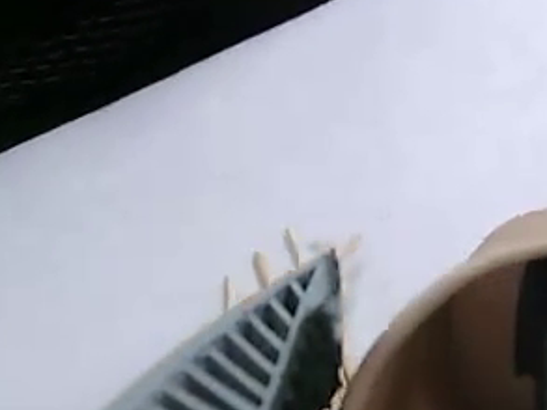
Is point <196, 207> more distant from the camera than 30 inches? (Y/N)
N

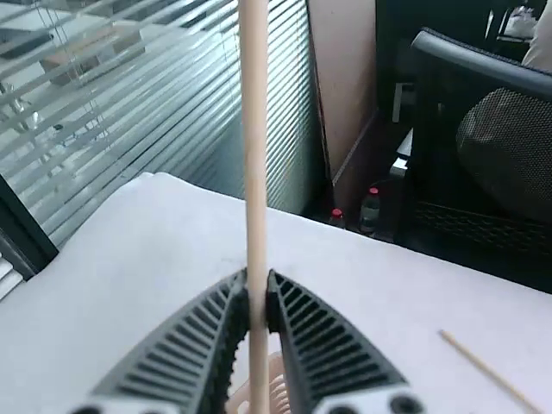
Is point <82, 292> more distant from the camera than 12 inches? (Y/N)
Y

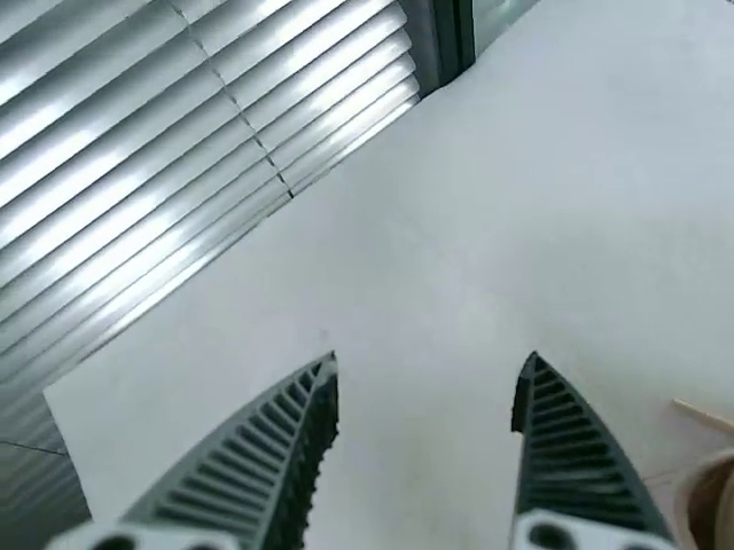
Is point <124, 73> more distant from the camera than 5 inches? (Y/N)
Y

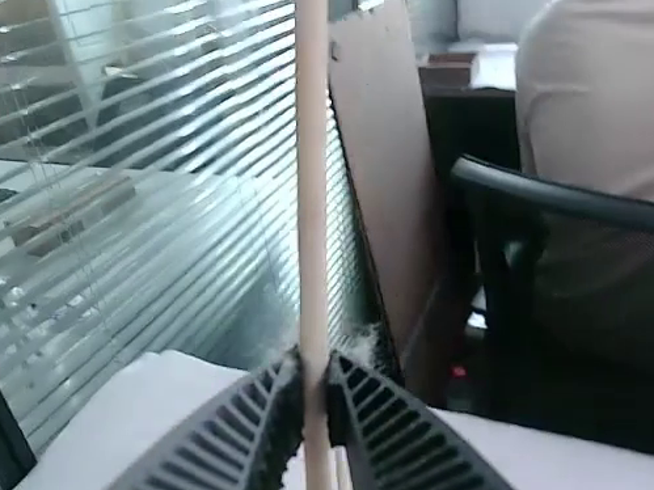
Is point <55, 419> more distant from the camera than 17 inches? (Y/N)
Y

